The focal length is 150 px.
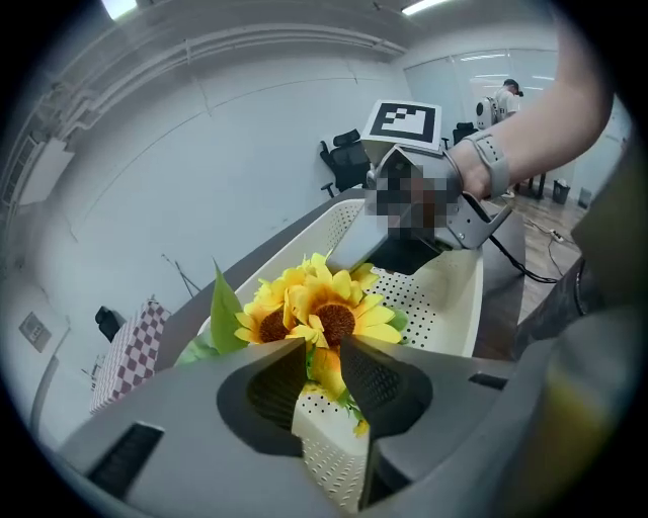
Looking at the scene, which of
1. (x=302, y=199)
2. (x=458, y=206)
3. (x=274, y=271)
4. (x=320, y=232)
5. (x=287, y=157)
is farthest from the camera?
(x=302, y=199)

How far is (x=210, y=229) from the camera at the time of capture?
1.676 meters

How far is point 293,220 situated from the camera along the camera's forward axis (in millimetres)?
2243

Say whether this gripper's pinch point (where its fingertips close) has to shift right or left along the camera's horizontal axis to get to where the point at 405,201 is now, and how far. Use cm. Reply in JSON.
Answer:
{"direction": "right", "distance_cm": 5.8}

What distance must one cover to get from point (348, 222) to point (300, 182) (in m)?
2.058

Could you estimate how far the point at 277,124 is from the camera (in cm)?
156.8

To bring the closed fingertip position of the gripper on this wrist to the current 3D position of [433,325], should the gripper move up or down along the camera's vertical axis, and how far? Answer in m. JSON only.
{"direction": "down", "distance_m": 0.044}

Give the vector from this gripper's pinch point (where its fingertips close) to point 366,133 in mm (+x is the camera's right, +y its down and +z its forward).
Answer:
(30, -167, 3)

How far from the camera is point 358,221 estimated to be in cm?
13.2

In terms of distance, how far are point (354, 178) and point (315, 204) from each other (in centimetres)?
73.9

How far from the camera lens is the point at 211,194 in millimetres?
1532

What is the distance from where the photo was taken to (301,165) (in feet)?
6.431

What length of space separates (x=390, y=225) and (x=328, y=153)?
93.74 inches

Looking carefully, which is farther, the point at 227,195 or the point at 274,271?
the point at 227,195

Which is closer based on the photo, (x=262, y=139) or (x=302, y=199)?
(x=262, y=139)

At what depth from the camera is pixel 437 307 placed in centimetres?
20.1

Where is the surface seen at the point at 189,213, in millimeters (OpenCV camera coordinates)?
(-1632, -547, 1471)

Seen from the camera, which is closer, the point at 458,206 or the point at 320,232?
the point at 458,206

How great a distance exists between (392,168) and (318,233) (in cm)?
19.7

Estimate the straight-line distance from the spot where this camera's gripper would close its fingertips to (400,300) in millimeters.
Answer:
175

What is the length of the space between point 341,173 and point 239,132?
4.668 ft

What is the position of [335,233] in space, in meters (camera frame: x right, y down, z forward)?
(0.025, -0.055, 0.322)

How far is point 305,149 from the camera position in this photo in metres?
1.888

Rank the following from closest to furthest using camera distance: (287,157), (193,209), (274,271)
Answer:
1. (274,271)
2. (193,209)
3. (287,157)

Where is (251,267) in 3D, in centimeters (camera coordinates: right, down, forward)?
(-27.5, 3.4, 54.9)

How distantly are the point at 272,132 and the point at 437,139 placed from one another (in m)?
2.273

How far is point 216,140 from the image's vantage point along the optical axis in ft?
4.254
